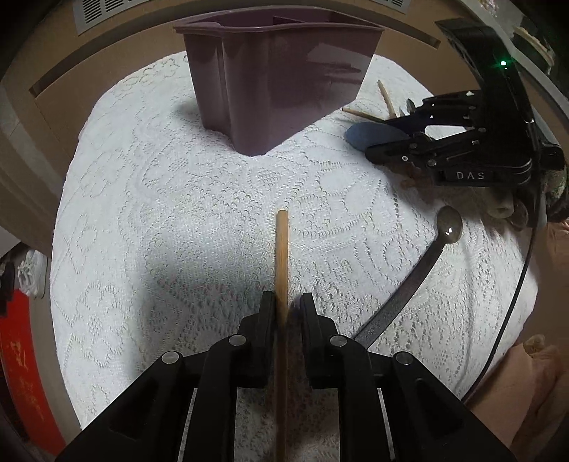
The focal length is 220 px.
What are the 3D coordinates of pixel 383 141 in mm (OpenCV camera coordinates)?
(88, -88, 168)

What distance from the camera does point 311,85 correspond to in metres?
0.137

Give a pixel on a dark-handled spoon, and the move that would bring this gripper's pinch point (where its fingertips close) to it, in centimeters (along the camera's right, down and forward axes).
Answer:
(420, 270), offset (10.0, -1.2, 0.8)

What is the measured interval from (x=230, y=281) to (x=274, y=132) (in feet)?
0.372

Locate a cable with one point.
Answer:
(508,315)

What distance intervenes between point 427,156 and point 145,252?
210mm

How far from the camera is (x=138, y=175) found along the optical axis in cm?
14.9

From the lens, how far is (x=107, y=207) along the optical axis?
13.5 centimetres

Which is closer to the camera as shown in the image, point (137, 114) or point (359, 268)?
point (359, 268)

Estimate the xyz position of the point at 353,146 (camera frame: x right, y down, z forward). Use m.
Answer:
(0.062, -0.086, 0.181)

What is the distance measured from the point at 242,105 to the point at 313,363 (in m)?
0.145

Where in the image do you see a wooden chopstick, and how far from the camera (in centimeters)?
(281, 256), 13.5 centimeters

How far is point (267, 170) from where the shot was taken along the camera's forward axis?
0.524ft

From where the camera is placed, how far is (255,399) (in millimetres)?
100

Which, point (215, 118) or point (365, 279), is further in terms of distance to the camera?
point (215, 118)

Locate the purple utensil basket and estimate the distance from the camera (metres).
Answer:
(277, 71), 0.102 metres

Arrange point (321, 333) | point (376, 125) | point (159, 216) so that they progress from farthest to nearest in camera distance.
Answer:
point (376, 125) > point (159, 216) > point (321, 333)

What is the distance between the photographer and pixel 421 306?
129 millimetres

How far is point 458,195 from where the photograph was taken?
7.01 inches

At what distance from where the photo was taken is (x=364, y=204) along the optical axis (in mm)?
157

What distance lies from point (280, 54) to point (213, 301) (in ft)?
0.491
